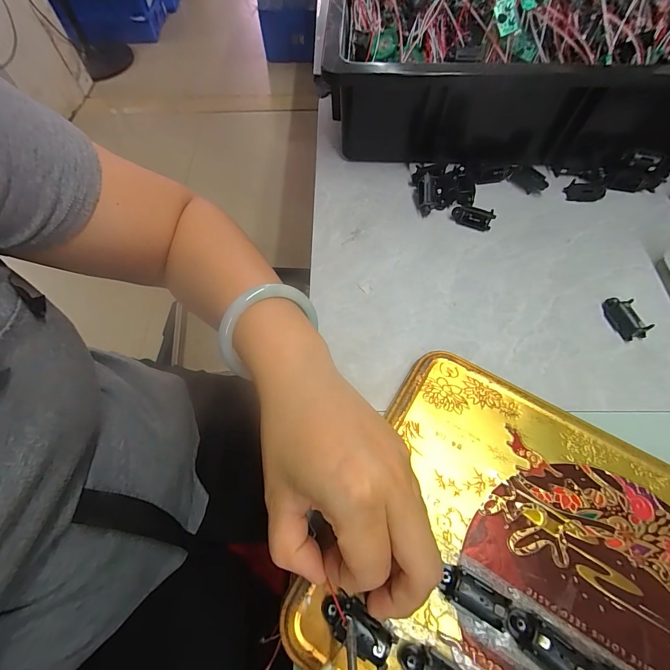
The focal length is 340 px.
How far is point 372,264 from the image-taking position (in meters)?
0.297

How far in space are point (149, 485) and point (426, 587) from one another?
0.258 metres

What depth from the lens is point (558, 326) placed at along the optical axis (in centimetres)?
26.5

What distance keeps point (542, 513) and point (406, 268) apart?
0.637 ft

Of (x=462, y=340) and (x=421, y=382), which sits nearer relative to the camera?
(x=421, y=382)

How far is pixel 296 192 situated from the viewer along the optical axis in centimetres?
223.7

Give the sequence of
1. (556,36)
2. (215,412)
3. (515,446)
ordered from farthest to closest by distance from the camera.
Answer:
(215,412) → (556,36) → (515,446)

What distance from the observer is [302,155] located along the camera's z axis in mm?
2038

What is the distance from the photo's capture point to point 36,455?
0.186 meters

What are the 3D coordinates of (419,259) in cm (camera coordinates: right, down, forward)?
(7.4, -6.5, 29.7)

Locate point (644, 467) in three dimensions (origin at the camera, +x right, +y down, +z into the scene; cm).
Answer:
(18.4, 7.9, 20.4)

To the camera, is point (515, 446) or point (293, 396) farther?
point (515, 446)

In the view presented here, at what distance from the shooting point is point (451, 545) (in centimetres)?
18.7

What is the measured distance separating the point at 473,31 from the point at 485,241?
204 millimetres

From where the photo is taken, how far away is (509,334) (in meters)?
0.264

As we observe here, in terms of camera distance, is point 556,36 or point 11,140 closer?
point 11,140

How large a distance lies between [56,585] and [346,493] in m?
0.264

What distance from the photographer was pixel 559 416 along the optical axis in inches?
8.64

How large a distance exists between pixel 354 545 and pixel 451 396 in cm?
12.4

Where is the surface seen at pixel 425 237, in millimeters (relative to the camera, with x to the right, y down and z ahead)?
(82, -88, 310)

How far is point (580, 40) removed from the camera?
328 millimetres

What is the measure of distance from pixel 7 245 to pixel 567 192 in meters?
0.432

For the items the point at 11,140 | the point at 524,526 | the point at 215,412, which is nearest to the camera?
the point at 11,140
